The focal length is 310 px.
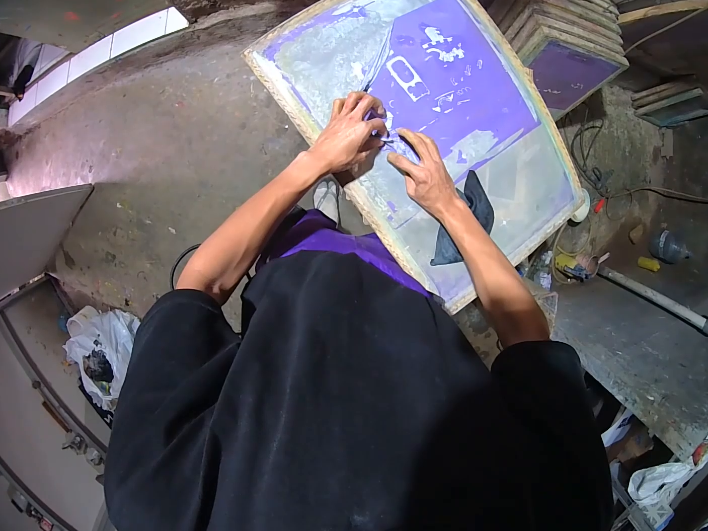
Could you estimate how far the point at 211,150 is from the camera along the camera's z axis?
1.173 meters

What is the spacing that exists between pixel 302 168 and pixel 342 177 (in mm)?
106

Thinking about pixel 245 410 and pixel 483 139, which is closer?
pixel 245 410

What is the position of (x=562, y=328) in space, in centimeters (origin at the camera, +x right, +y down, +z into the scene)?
(104.8, 32.4, 129.1)

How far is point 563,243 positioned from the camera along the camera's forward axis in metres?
1.608

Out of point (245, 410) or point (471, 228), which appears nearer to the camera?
point (245, 410)

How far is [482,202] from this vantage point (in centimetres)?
53.4

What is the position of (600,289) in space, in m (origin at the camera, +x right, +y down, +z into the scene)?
(1.541, 0.159, 1.491)

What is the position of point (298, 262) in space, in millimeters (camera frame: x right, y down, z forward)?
(-73, -4, 406)

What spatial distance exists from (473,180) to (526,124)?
0.178m

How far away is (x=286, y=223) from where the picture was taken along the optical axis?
0.539 metres

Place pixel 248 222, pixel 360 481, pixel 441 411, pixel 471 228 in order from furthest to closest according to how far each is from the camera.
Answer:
pixel 471 228 → pixel 248 222 → pixel 441 411 → pixel 360 481

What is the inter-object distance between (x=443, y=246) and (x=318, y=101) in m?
0.343

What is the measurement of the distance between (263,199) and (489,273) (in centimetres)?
33.6

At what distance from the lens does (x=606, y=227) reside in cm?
160.7

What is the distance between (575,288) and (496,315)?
168.1cm

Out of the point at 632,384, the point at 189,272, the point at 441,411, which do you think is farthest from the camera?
the point at 632,384

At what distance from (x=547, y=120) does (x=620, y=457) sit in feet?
10.837

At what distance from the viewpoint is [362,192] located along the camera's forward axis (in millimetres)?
522

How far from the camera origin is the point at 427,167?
46.3 cm

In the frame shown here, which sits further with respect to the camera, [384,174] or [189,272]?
[384,174]

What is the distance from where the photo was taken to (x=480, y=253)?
44.4 centimetres

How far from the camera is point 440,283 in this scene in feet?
1.949
